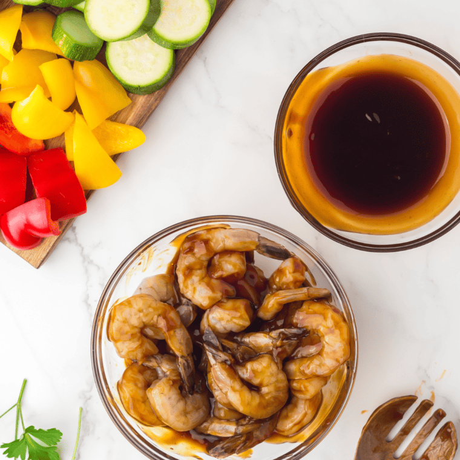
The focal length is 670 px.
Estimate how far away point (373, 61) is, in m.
0.425
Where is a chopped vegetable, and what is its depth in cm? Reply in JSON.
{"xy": [109, 138], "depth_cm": 45.3}
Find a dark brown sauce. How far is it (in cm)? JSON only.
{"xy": [375, 143], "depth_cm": 42.4}
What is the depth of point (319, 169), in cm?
42.8
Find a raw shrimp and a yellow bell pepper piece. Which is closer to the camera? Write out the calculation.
Raw shrimp: at (206, 251), depth ≈ 39.7 cm
Yellow bell pepper piece: at (92, 158), depth ≈ 44.2 cm
Compare the depths: 39.7 < 44.2
Closer: raw shrimp
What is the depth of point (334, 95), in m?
0.425
